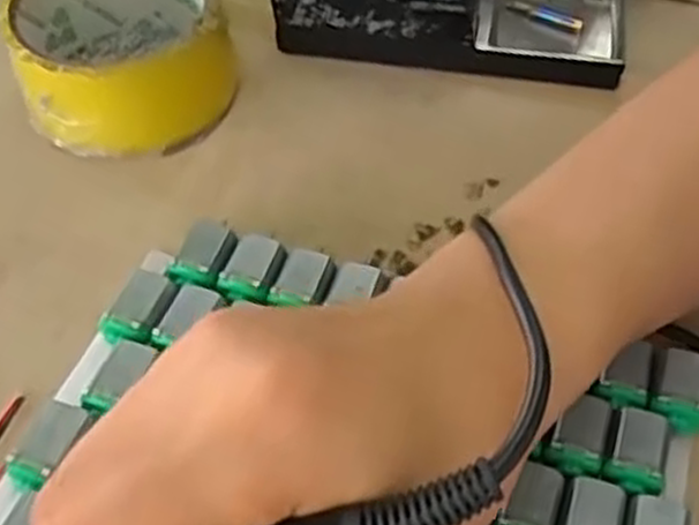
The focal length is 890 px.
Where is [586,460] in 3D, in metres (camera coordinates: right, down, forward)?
(0.075, 0.062, 0.278)

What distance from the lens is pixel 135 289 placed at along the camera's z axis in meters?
0.323

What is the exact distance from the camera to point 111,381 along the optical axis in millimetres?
301

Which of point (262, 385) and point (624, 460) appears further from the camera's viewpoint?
point (624, 460)

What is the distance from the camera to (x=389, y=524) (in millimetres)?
184

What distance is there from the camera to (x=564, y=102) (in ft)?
1.306

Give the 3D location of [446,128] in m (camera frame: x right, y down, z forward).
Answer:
(0.043, -0.059, 0.386)

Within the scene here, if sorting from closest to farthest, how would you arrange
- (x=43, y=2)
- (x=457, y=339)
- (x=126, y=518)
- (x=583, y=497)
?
1. (x=126, y=518)
2. (x=457, y=339)
3. (x=583, y=497)
4. (x=43, y=2)

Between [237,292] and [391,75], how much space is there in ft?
0.465

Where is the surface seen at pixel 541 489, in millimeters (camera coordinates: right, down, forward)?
(59, 70, 274)

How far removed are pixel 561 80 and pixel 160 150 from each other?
0.179 m

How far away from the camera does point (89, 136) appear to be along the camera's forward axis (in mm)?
372

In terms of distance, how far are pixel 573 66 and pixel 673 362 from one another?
0.156 m

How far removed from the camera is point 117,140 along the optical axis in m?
0.374

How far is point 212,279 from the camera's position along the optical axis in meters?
0.325

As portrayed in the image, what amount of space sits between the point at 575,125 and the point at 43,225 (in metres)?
0.227

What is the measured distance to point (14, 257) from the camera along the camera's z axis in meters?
0.352

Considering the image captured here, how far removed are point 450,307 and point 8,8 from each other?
24.0 cm

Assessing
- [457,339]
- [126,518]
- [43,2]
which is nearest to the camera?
[126,518]

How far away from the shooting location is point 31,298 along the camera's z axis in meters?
0.340

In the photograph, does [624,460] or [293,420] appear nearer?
[293,420]

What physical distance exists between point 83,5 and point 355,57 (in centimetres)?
12.3
